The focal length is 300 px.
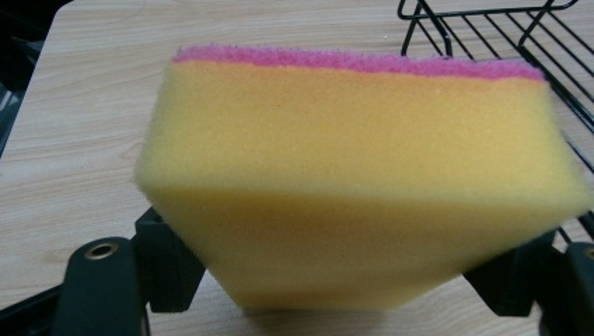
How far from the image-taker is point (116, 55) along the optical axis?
227 millimetres

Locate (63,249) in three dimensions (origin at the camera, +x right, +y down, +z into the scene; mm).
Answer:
(-114, 41, 148)

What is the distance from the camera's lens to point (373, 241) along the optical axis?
0.053 m

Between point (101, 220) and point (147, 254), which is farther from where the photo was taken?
point (101, 220)

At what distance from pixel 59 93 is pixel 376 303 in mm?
234

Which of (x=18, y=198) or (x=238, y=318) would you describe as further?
(x=18, y=198)

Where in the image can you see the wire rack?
[517, 42]

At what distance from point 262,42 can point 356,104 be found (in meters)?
0.222

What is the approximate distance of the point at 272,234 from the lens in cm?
5.2

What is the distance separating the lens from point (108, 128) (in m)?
0.190

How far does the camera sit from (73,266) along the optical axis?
0.060 m

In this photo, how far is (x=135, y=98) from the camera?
20.4cm

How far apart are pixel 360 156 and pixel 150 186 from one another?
2.8 centimetres

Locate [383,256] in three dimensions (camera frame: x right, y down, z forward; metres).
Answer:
(0.017, 0.018, 0.060)

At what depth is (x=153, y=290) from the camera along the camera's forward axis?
0.074 m

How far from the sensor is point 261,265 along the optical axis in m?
0.068

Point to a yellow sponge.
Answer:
(364, 189)

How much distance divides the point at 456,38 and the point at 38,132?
0.310 metres

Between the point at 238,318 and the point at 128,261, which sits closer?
the point at 128,261
